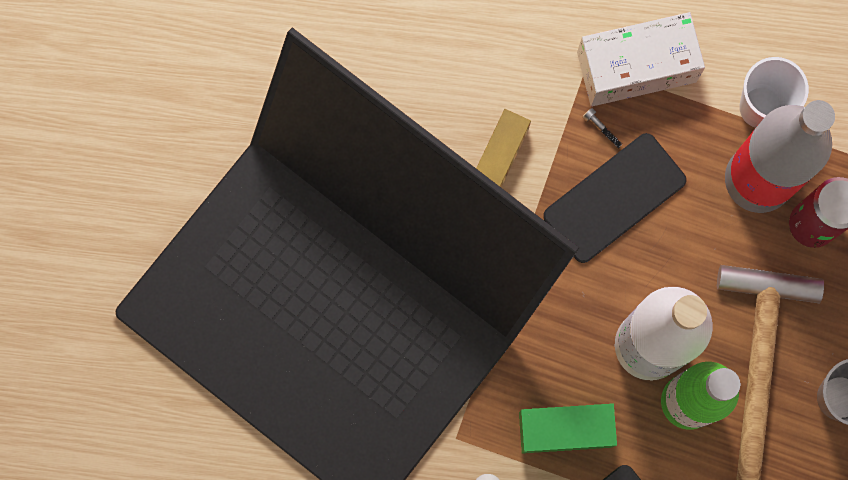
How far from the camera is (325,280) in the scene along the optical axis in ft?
6.377

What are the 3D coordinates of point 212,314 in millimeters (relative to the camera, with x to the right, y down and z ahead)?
(-226, 80, 1938)

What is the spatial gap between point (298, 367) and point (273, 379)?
2.9 cm

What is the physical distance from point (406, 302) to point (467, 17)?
32.7cm

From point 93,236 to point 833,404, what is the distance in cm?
81.6

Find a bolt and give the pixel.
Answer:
[601,127]

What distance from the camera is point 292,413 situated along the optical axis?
1.921 m

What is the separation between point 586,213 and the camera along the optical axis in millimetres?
1959

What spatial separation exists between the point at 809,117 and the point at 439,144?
354mm

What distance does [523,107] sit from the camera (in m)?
1.987

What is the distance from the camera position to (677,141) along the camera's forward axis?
6.497ft

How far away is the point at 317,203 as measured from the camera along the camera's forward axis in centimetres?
195.7

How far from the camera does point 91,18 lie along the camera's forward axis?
2003 millimetres

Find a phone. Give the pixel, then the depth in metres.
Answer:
[616,196], 1.962 metres

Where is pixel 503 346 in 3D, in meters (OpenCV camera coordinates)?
(0.085, 0.114, 1.932)

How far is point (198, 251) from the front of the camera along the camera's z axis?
6.393 ft
